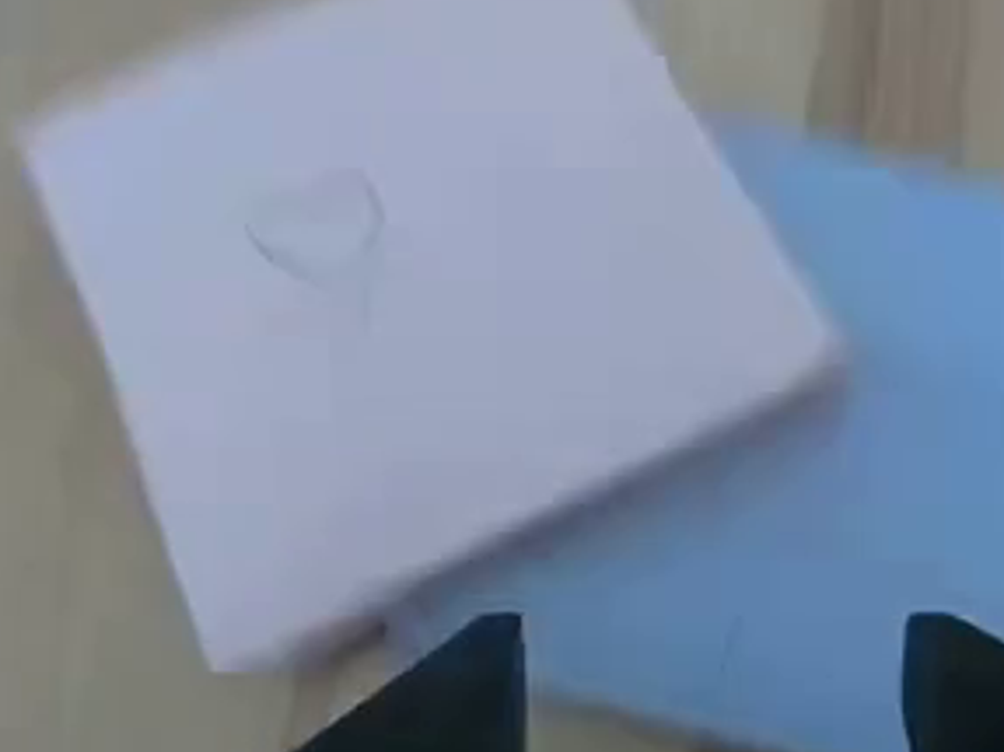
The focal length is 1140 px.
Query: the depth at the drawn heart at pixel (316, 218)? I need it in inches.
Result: Roughly 5 in from the viewpoint.
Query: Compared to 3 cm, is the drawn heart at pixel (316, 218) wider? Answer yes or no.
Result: No
